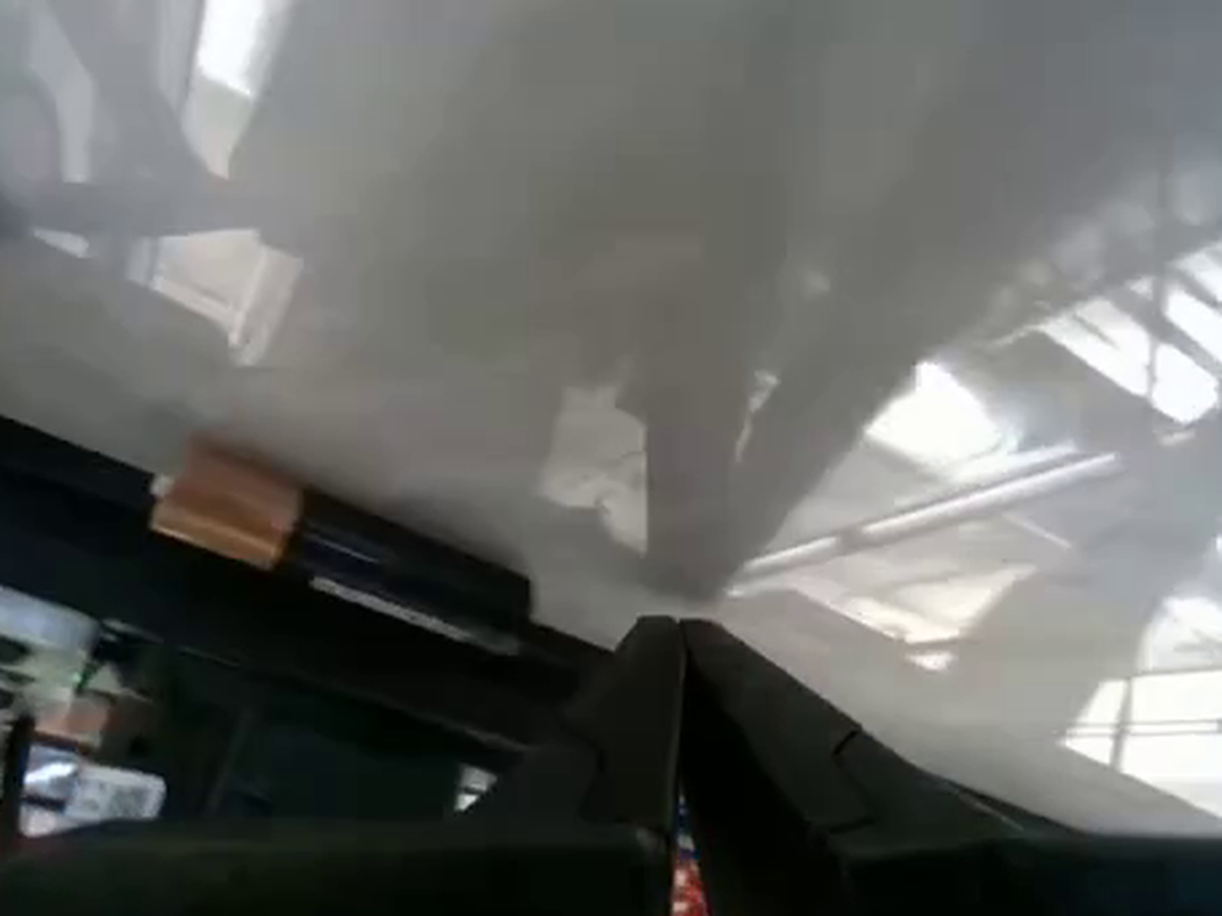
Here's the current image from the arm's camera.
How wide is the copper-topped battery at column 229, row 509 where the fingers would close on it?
Approx. 1.4 centimetres.
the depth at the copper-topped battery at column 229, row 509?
Approx. 9.1 centimetres.
